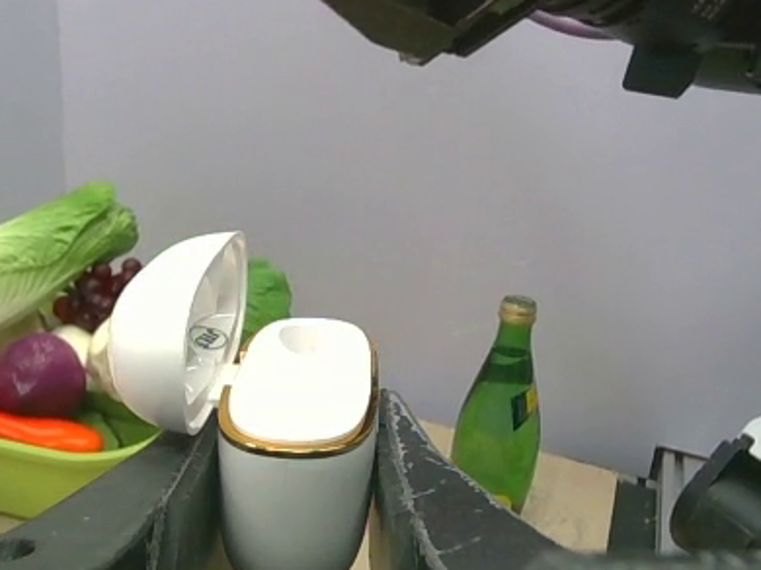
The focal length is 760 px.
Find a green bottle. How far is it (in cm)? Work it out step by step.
Pixel: (500, 401)
Endpoints: (470, 389), (538, 409)
Size in the image = √((538 - 470)² + (409 - 389)²) = 71 px
Actual size ≈ 5.4 cm
Distance from the camera = focal length · actual size / size in the image = 760 · 5.4 / 71 = 57.8 cm
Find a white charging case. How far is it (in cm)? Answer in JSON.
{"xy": [295, 459], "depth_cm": 10.0}
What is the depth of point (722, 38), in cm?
28.5
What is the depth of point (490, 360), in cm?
60.2
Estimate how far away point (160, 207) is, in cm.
89.6
